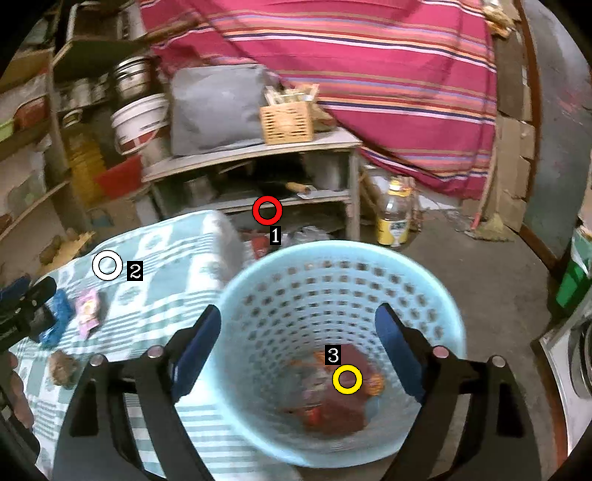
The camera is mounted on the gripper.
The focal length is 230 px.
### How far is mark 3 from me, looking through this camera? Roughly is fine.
302 millimeters

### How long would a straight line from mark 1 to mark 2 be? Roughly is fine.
751 millimeters

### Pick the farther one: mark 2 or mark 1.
mark 1

